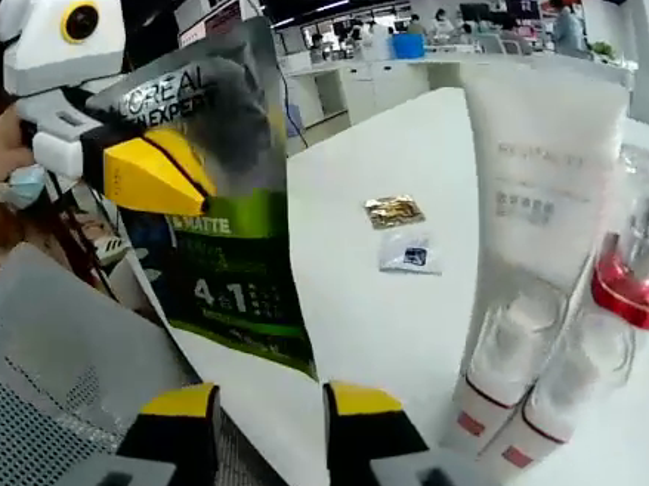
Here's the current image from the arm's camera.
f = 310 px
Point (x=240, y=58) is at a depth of 3.6 in.
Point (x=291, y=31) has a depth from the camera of 188.8 in.
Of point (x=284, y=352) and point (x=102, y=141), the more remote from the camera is point (x=284, y=352).
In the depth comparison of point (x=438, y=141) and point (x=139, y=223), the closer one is point (x=139, y=223).
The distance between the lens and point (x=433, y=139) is 22.1 in.
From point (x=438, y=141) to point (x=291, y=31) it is 223.6 in.
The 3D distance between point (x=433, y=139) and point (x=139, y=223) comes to 21.9 in.
